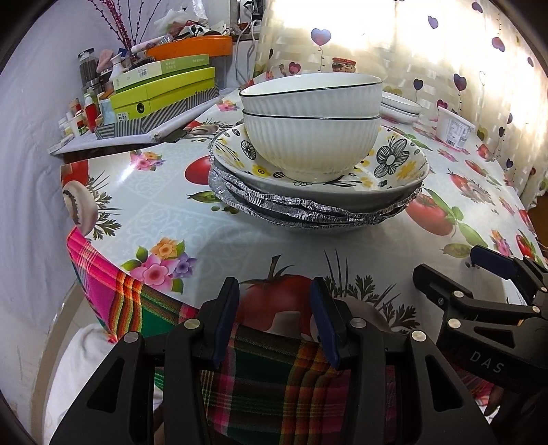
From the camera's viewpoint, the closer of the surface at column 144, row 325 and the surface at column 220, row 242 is the surface at column 144, row 325.
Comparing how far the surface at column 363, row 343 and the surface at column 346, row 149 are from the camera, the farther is the surface at column 346, row 149.
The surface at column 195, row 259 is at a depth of 14.4 cm.
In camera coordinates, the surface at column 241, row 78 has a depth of 63.8 cm.
